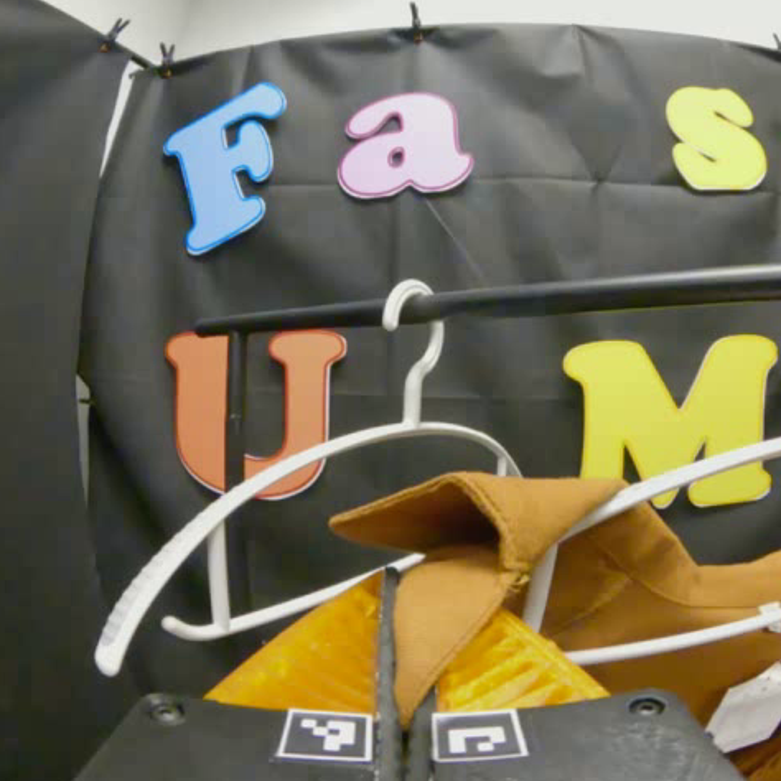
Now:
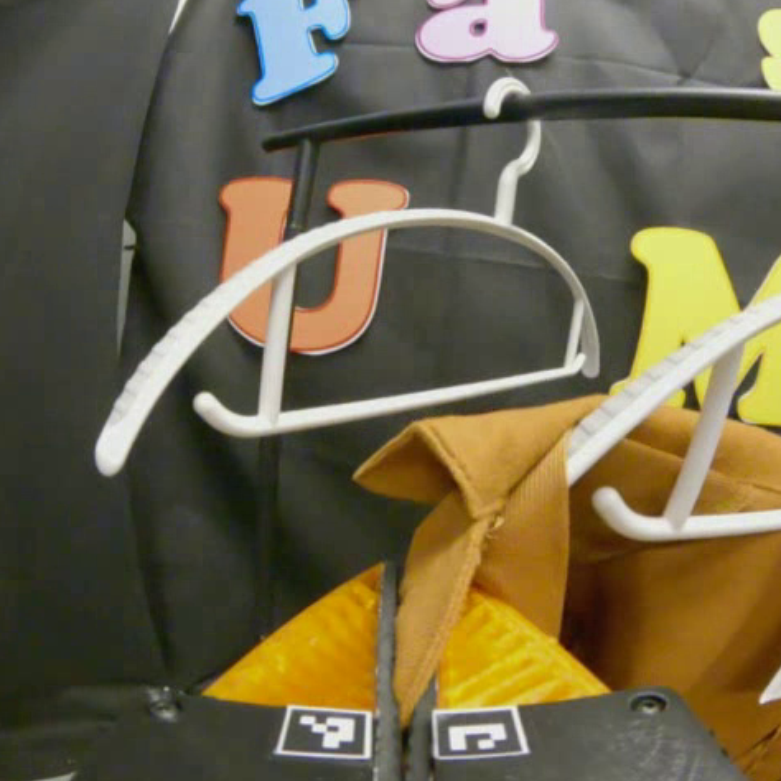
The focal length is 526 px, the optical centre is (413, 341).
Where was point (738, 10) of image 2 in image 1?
[646, 97]
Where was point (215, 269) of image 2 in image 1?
[169, 425]
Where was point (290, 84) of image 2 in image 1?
[221, 233]
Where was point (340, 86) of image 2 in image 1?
[269, 230]
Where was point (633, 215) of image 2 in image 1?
[563, 330]
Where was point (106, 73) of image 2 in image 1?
[44, 221]
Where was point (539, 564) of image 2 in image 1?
hidden
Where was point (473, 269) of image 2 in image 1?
hidden
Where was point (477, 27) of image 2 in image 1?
[395, 156]
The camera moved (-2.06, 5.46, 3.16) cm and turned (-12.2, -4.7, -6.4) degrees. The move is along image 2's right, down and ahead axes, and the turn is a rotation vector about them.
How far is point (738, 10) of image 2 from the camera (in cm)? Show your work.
Same point in image 1: (646, 97)
Lens distortion: too large to triangulate
Estimated depth ≈ 55.5 cm
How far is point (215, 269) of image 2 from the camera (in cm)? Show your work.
Same point in image 1: (169, 425)
Lens distortion: too large to triangulate
Estimated depth ≈ 76.9 cm
